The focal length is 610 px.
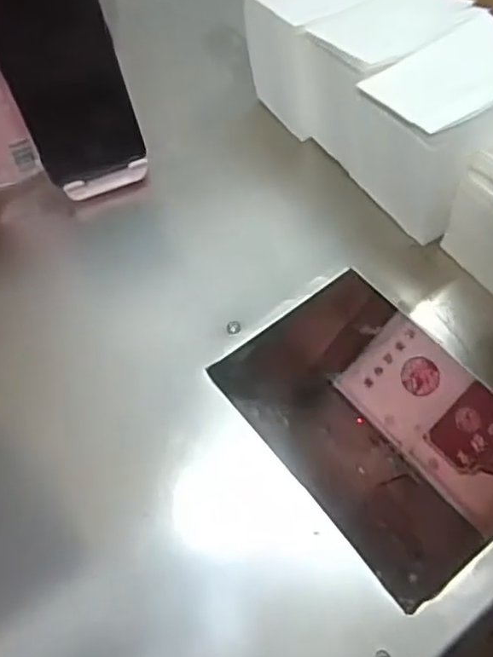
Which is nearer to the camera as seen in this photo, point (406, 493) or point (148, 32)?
point (406, 493)

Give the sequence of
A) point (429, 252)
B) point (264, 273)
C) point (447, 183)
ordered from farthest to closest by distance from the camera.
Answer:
1. point (264, 273)
2. point (429, 252)
3. point (447, 183)

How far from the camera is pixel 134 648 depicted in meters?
0.544

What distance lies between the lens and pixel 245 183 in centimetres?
51.2

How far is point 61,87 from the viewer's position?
40.7cm

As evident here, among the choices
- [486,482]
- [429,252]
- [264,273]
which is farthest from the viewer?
[264,273]

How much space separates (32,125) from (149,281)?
16.2cm

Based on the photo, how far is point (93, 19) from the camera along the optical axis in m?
0.390

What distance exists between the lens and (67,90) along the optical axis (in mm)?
410

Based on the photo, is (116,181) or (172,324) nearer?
(116,181)

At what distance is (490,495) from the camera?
47.2cm

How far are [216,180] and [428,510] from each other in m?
0.308

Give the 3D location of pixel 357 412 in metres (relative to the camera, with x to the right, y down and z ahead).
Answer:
(0.094, 0.069, 0.531)

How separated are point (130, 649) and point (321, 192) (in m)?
0.424

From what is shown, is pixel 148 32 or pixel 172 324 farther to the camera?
pixel 148 32

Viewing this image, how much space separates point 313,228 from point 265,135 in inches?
3.53

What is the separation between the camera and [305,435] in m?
0.441

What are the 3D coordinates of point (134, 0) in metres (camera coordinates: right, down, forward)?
(-0.118, -0.346, 0.615)

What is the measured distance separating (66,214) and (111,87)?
113 millimetres

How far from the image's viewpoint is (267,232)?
514mm

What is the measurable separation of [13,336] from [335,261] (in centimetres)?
29.8

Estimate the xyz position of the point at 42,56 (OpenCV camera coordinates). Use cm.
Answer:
(-13.6, -18.1, 38.9)

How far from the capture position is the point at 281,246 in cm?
51.6
